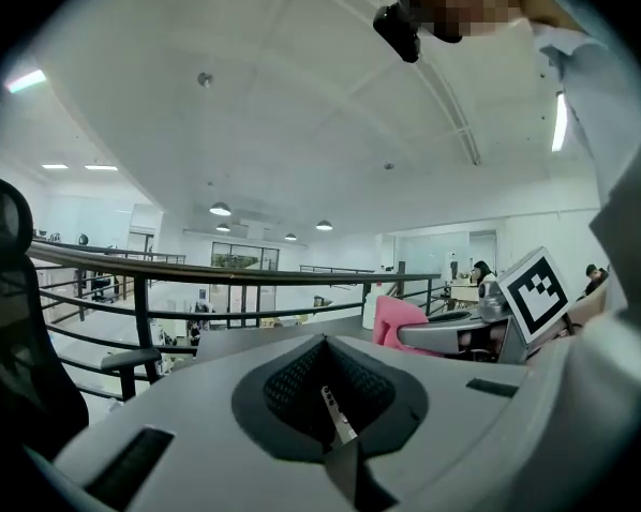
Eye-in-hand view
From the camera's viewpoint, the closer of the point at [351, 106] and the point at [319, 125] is the point at [351, 106].
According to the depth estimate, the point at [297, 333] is 2.3 ft from the camera.
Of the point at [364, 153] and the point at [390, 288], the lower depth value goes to the point at [364, 153].
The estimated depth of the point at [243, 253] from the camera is 20.3 ft.
